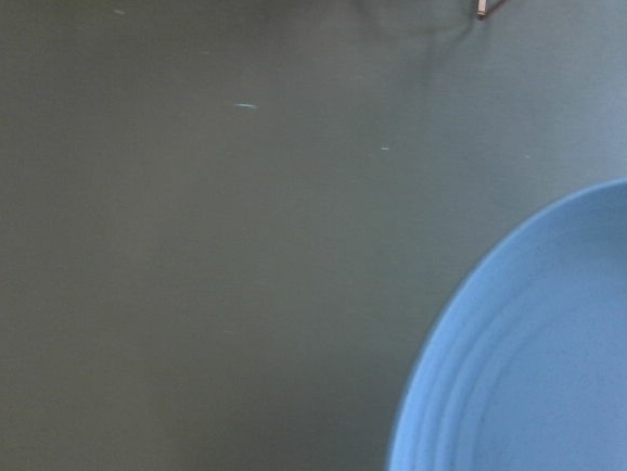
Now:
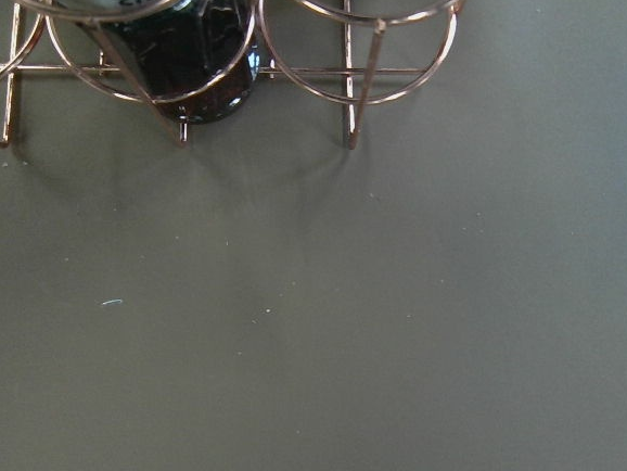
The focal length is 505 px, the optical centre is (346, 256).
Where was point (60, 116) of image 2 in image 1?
out of view
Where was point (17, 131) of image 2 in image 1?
out of view
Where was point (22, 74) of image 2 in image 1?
out of view
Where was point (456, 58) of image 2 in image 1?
out of view
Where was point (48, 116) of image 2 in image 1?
out of view
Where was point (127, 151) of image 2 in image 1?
out of view
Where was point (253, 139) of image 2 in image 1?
out of view
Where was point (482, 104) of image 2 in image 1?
out of view
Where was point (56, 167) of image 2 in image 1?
out of view
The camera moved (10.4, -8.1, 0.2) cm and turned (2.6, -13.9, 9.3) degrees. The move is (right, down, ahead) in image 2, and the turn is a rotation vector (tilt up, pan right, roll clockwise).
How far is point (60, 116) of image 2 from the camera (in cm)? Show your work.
Same point in image 1: out of view, so can't triangulate
Depth by eye ~ 17.3 cm
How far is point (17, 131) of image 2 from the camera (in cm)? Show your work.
Same point in image 1: out of view, so can't triangulate
Depth by eye ~ 17.1 cm
